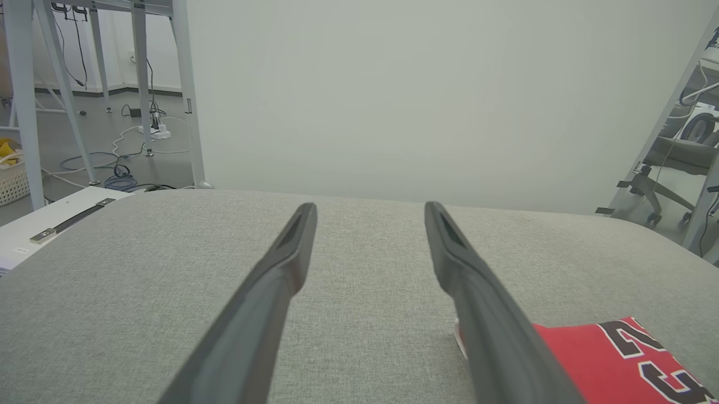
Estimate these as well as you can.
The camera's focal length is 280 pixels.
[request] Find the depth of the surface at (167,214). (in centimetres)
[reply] 38.1 cm
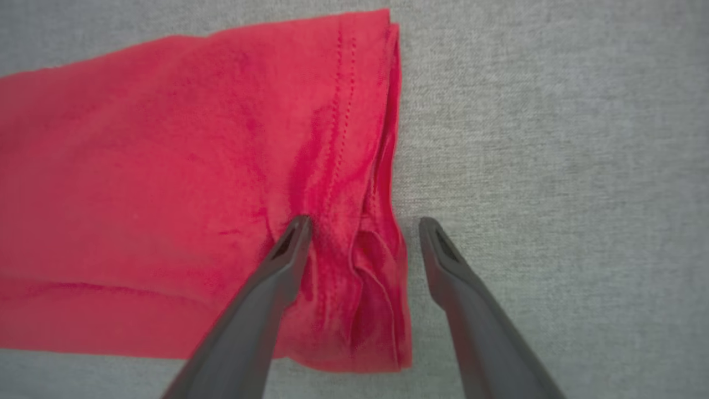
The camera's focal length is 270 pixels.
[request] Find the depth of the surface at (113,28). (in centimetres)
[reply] 12.1 cm
